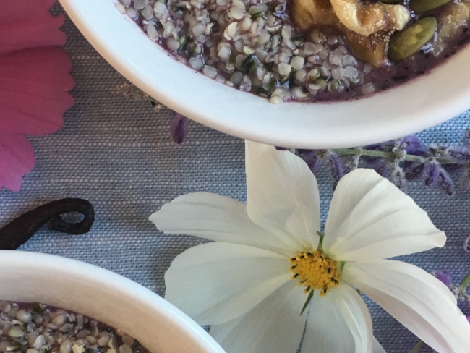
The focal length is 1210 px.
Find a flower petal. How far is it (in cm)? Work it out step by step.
Position in the image: (213, 221)
Edge pixels: (160, 207), (281, 241)
Size in pixels = sqrt((281 - 160)**2 + (241 - 207)**2) = 126 px
True size ~ 2.8 cm
Depth = focal length * true size / size in pixels = 1210 * 2.8 / 126 = 26.9 cm
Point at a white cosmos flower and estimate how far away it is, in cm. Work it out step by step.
Position in the image: (309, 275)
Edge pixels: (155, 225), (469, 327)
Size in pixels = sqrt((469 - 155)**2 + (327 - 225)**2) = 330 px
True size ~ 7.4 cm
Depth = focal length * true size / size in pixels = 1210 * 7.4 / 330 = 27.1 cm
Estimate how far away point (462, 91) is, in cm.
23.6
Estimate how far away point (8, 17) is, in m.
0.267
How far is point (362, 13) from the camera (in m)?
0.246
